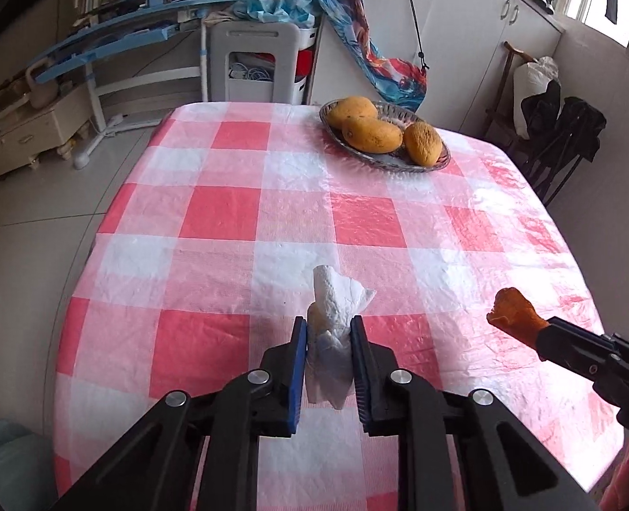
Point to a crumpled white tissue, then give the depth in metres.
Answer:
(334,312), 0.124 metres

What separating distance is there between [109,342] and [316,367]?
0.123 m

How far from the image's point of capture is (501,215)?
9.63 inches

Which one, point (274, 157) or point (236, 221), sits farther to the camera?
point (274, 157)

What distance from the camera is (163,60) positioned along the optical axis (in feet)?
2.823

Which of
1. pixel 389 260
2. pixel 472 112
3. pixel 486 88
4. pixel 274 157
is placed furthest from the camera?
pixel 472 112

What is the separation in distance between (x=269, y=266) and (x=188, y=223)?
0.070 meters

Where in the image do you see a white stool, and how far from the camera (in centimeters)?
(256, 64), 83.1 centimeters

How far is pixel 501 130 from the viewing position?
3.258 feet

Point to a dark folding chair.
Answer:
(561,146)

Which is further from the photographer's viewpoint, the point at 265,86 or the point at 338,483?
the point at 265,86

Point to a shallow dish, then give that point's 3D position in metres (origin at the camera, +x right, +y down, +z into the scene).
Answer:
(389,157), at (0.076, -0.100, 0.258)

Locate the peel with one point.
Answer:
(515, 314)

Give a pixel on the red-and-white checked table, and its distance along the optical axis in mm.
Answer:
(239,217), 191 mm

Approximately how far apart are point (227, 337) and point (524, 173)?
136.8 cm

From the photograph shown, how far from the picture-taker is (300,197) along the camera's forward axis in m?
0.212

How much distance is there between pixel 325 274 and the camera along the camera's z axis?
138mm

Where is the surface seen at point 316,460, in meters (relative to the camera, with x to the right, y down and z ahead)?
(0.000, 0.101, 0.107)

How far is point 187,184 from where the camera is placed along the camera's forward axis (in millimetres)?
203

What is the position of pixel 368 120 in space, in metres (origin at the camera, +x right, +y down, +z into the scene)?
(0.050, -0.130, 0.235)

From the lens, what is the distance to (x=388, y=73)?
857 millimetres

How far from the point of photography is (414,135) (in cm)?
25.7

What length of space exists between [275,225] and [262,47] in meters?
0.918
